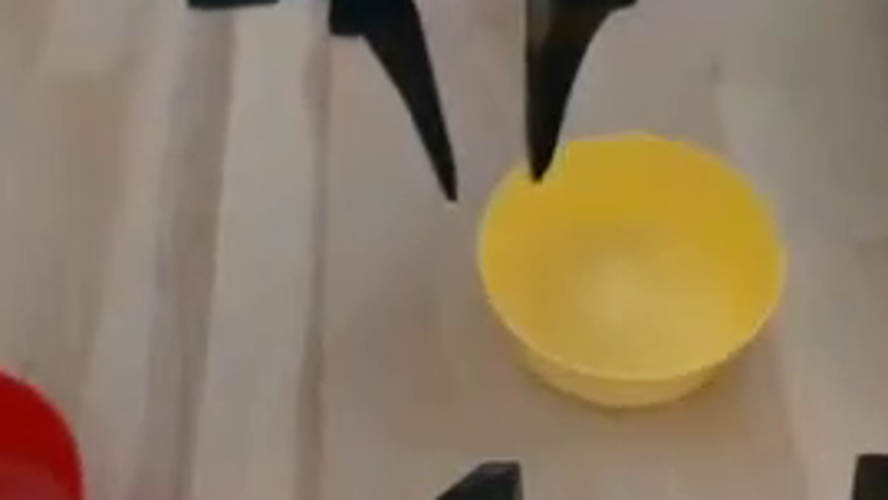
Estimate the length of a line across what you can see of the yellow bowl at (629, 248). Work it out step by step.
True span ≈ 11.2 cm
Opposite edges: (508, 326), (758, 201)
Span in pixels = √((758 − 508)² + (326 − 201)²) = 280 px
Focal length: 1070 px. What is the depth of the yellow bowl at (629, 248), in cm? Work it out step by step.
Distance = focal length × true span ÷ span in pixels = 1070 × 11.2 ÷ 280 = 42.8 cm
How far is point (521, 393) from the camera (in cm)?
42.9
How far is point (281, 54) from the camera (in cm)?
52.6
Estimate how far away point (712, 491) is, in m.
0.409
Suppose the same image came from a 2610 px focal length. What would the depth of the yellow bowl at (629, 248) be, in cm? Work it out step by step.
Distance = focal length × true span ÷ span in pixels = 2610 × 11.2 ÷ 280 = 104.4 cm
